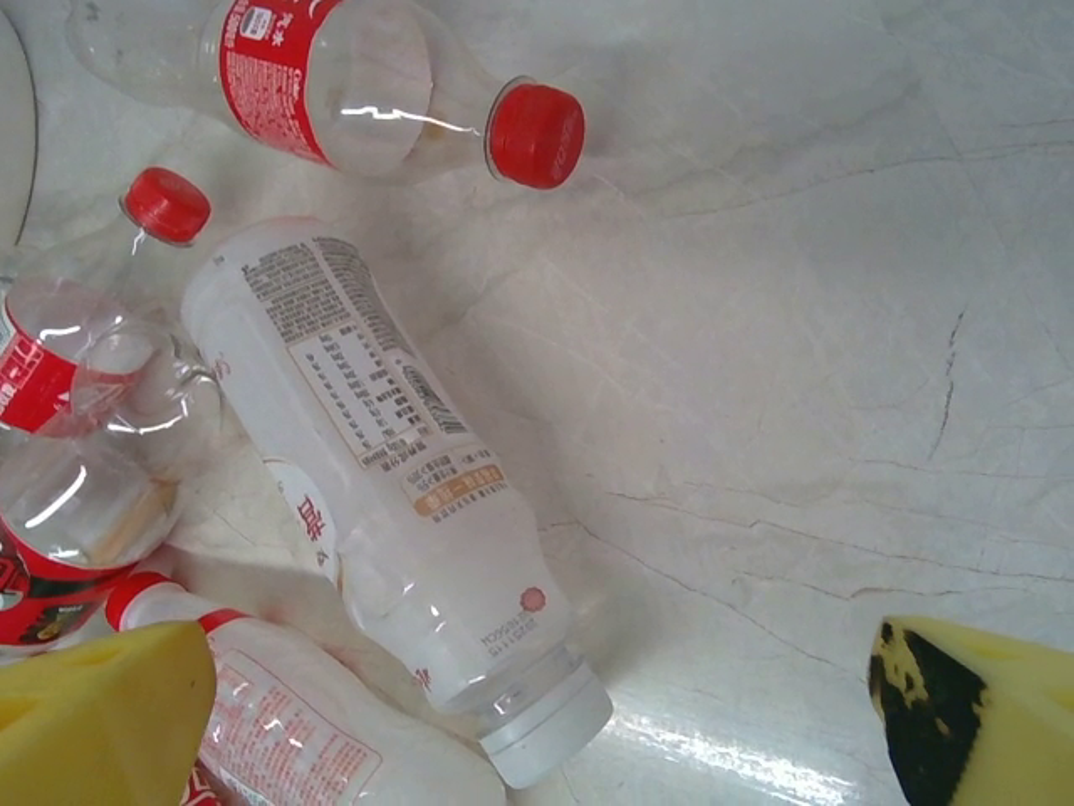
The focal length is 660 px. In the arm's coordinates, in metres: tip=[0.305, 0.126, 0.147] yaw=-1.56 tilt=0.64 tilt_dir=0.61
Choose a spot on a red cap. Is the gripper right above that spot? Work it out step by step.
Red cap: at (539, 121)
Where the gripper would land: (697, 534)
Gap right in the image ≈ -0.035 m
Gap up in the image ≈ 0.125 m
Image right, in the arm's axes = (cos(yaw), sin(yaw)) = (cos(-1.56), sin(-1.56)) = (0.011, -1.000)
Image up, in the arm's axes = (-sin(yaw), cos(yaw)) = (1.000, 0.011)
Move = gap right × image right + gap up × image up = -0.035 × (0.011, -1.000) + 0.125 × (1.000, 0.011) = (0.125, 0.036) m
Goal = tip + move = (0.305, 0.126) + (0.125, 0.036) = (0.430, 0.162) m
Distance to move = √(0.125² + 0.036²) = 0.130 m
Lined up (within 0.02 m)? 0.130 ≥ 0.02, so no
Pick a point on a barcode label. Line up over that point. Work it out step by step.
Barcode label: at (445, 418)
Where the gripper would land: (697, 534)
Gap right in the image ≈ -0.074 m
Gap up in the image ≈ 0.039 m
Image right, in the arm's axes = (cos(yaw), sin(yaw)) = (cos(-1.56), sin(-1.56)) = (0.011, -1.000)
Image up, in the arm's axes = (-sin(yaw), cos(yaw)) = (1.000, 0.011)
Move = gap right × image right + gap up × image up = -0.074 × (0.011, -1.000) + 0.039 × (1.000, 0.011) = (0.038, 0.074) m
Goal = tip + move = (0.305, 0.126) + (0.038, 0.074) = (0.343, 0.200) m
Distance to move = √(0.038² + 0.074²) = 0.083 m
Lined up to begin with (within 0.02 m)? 0.083 ≥ 0.02, so no
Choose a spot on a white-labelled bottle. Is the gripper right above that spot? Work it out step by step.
White-labelled bottle: at (415, 521)
Where the gripper would land: (697, 534)
Gap right in the image ≈ -0.071 m
Gap up in the image ≈ 0.008 m
Image right, in the arm's axes = (cos(yaw), sin(yaw)) = (cos(-1.56), sin(-1.56)) = (0.011, -1.000)
Image up, in the arm's axes = (-sin(yaw), cos(yaw)) = (1.000, 0.011)
Move = gap right × image right + gap up × image up = -0.071 × (0.011, -1.000) + 0.008 × (1.000, 0.011) = (0.007, 0.071) m
Goal = tip + move = (0.305, 0.126) + (0.007, 0.071) = (0.312, 0.197) m
Distance to move = √(0.007² + 0.071²) = 0.071 m
Lined up (within 0.02 m)? 0.071 ≥ 0.02, so no
